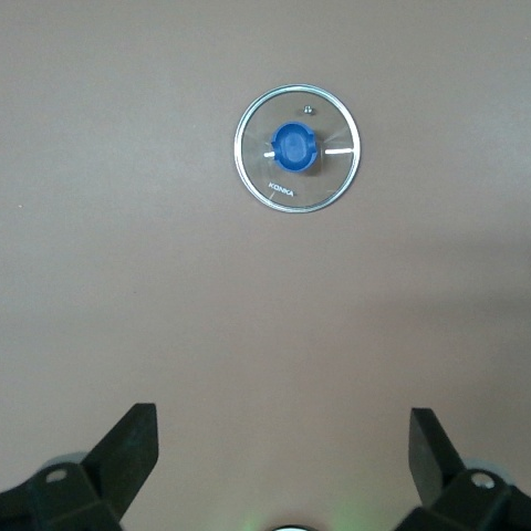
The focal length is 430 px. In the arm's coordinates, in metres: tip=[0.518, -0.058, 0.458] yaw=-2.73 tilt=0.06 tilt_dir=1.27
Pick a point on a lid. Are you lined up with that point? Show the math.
Lid: at (297, 143)
Where the gripper would land: (317, 269)
Error right in the picture: about -0.021 m
Error up in the picture: about 0.170 m
Picture right, in the arm's axes = (cos(yaw), sin(yaw)) = (cos(-2.73), sin(-2.73)) = (-0.916, -0.400)
Picture up, in the arm's axes = (-sin(yaw), cos(yaw)) = (0.400, -0.916)
Move = error right * picture right + error up * picture up = -0.021 * (-0.916, -0.400) + 0.170 * (0.400, -0.916) = (0.087, -0.147) m
Target = tip + move = (0.518, -0.058) + (0.087, -0.147) = (0.605, -0.205) m
Length of the move = sqrt(0.087^2 + (-0.147)^2) = 0.171 m
Lined up (within 0.02 m)? 0.171 >= 0.02, so no
